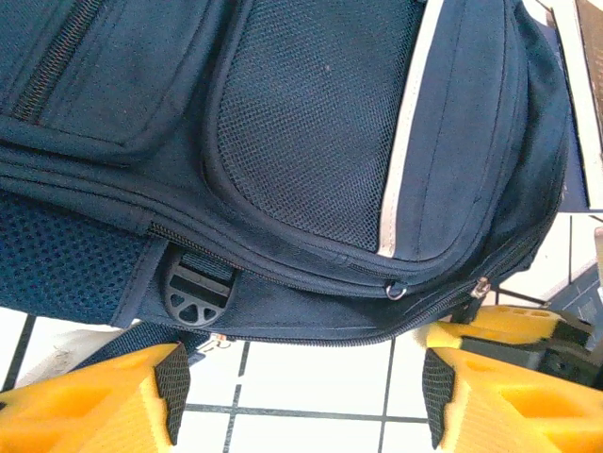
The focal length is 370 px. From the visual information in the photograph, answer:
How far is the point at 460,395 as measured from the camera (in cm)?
7.5

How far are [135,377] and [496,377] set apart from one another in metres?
0.071

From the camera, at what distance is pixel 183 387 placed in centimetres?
9.2

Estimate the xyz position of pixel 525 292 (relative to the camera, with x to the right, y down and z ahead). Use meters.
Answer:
(0.190, 0.053, 0.312)

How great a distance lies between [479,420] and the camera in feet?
0.221

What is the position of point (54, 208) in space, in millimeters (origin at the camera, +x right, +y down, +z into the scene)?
(-79, -7, 120)

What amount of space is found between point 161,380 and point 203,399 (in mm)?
124

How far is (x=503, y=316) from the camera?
236mm

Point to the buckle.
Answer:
(196, 294)

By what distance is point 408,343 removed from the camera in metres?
0.249

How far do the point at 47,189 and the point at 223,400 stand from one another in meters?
0.132

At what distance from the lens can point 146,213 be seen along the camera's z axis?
0.129m

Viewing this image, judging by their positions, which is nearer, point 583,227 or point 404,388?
point 404,388

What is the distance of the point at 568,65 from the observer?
0.366 meters

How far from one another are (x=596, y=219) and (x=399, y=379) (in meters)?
0.293

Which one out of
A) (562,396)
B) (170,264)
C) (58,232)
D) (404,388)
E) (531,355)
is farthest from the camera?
(404,388)

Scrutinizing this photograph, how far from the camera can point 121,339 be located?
169mm

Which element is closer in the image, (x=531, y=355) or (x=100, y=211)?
(x=100, y=211)
